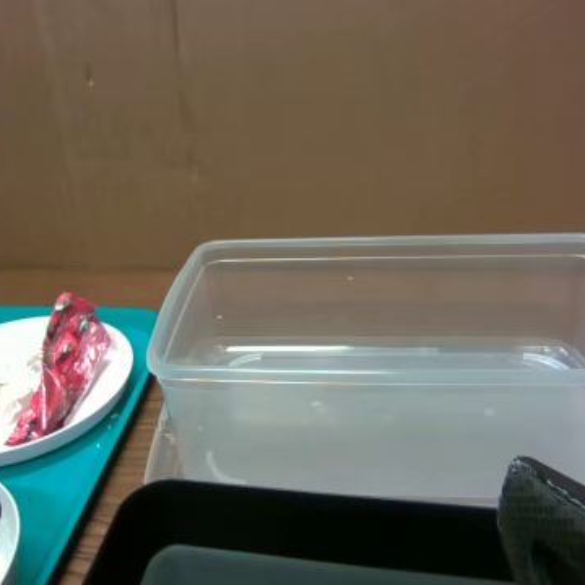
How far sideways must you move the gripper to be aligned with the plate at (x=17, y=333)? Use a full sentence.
Measured left/right from the fingertips, the plate at (x=17, y=333) sits 0.212 m left.
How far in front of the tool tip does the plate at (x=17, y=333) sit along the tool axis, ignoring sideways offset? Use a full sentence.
Along the gripper's pointing direction, the plate at (x=17, y=333) lies ahead of the fingertips by 0.348 m.
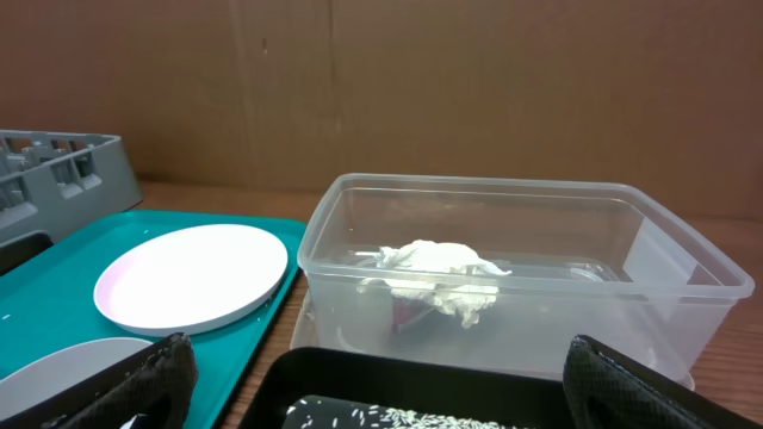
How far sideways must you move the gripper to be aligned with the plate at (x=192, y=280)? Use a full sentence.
Measured left/right from the fingertips, the plate at (x=192, y=280) sits 0.200 m left.
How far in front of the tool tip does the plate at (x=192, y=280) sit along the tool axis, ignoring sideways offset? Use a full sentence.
Along the gripper's pointing direction, the plate at (x=192, y=280) lies ahead of the fingertips by 0.271 m.
